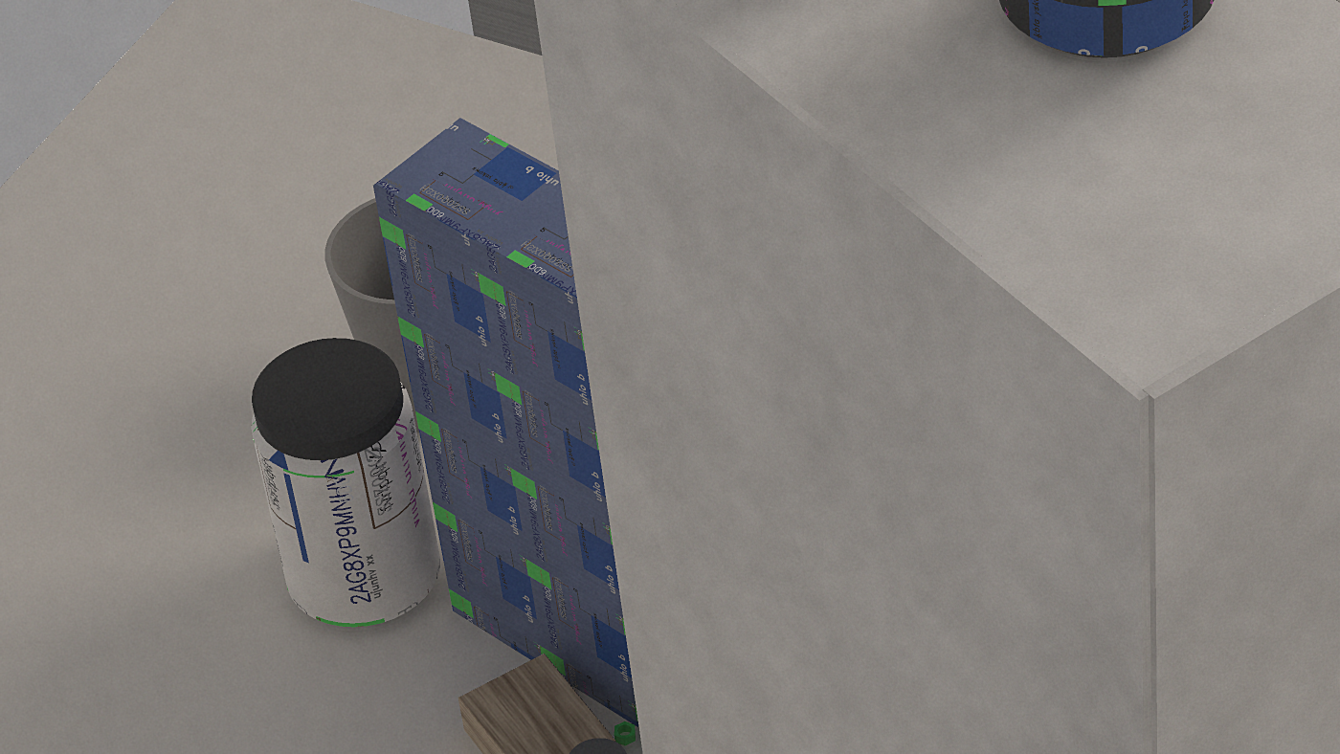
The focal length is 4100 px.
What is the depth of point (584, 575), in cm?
186.9
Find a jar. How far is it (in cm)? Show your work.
Pixel: (345, 482)
Edges: (315, 340), (372, 624)
Span in the image = sqrt((372 - 315)^2 + (624 - 340)^2) = 290 px
True span: about 14.3 cm
Depth = focal length * true span / span in the image = 4100 * 14.3 / 290 = 202.2 cm
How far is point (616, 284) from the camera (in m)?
1.538
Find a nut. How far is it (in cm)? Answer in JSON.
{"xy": [625, 728], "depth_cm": 191.9}
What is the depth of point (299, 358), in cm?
193.0
